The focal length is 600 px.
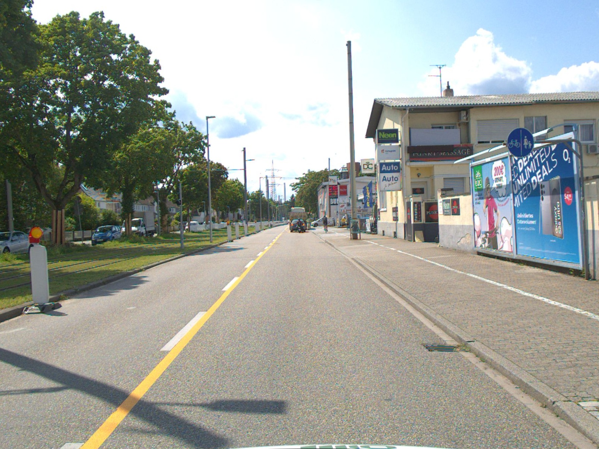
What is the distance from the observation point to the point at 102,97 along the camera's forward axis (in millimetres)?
37810

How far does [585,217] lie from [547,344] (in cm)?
663

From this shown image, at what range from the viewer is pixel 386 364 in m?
6.57

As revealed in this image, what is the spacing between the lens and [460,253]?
68.5 ft

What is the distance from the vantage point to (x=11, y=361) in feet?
23.5

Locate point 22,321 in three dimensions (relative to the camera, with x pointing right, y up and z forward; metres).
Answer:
(-4.71, -1.57, 10.43)

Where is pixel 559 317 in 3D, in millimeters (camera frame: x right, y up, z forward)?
(3719, -1265, 8569)

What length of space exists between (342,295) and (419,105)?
23.6 m

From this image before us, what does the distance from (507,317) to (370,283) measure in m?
5.77

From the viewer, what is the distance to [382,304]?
36.4 ft

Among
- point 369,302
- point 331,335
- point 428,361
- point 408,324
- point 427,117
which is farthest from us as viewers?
point 427,117

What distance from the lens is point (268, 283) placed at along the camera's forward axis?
14.3 meters

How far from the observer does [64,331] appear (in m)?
9.15

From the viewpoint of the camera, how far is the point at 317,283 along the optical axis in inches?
567

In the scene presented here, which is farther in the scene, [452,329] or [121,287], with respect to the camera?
[121,287]

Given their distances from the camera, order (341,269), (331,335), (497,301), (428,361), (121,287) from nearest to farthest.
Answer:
(428,361), (331,335), (497,301), (121,287), (341,269)

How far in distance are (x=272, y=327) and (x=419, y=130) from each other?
2710 centimetres

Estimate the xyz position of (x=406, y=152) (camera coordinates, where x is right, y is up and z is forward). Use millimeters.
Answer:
(6042, 3894, 34003)

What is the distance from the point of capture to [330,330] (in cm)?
849

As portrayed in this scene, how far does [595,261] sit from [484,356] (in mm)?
6986

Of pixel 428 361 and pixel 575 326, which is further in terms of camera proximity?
pixel 575 326

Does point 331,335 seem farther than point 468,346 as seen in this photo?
Yes

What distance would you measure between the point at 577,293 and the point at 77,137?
1567 inches
